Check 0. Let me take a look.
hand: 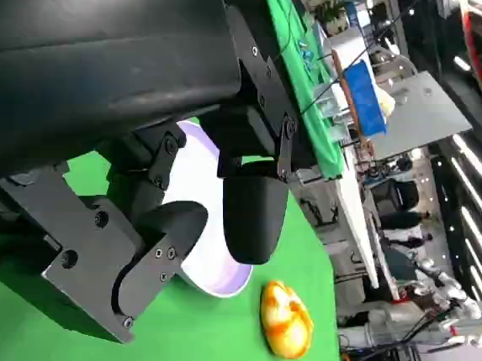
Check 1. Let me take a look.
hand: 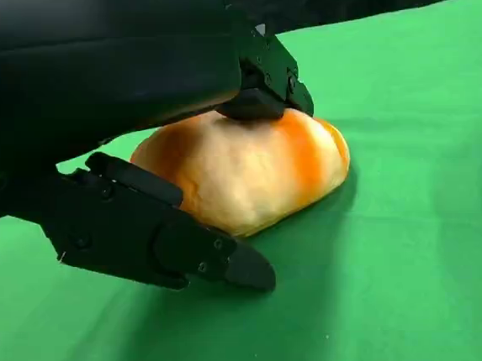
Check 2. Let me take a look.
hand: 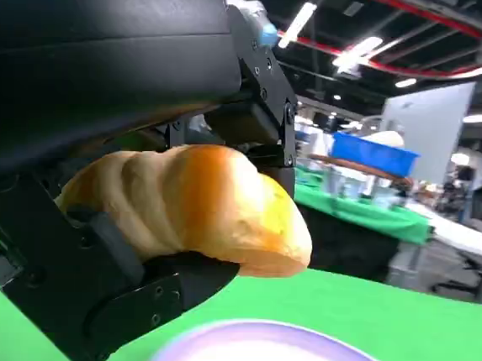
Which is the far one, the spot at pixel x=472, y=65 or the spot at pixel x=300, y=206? spot at pixel x=472, y=65
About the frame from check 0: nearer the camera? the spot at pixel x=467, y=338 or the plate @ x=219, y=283 plate @ x=219, y=283
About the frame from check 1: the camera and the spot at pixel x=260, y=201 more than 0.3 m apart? nope
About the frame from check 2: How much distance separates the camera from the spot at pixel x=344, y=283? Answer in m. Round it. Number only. 0.5
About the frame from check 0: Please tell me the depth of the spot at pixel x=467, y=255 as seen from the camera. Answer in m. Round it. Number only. 4.3
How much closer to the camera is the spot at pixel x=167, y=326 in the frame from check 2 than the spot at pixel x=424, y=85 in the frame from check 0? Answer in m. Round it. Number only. 1.2
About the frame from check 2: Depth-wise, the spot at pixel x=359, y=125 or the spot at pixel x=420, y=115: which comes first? spot at pixel x=420, y=115
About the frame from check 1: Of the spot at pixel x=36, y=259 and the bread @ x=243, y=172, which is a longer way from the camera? spot at pixel x=36, y=259
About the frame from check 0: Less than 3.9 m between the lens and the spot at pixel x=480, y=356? yep
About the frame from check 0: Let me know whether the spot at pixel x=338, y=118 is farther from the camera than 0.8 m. yep
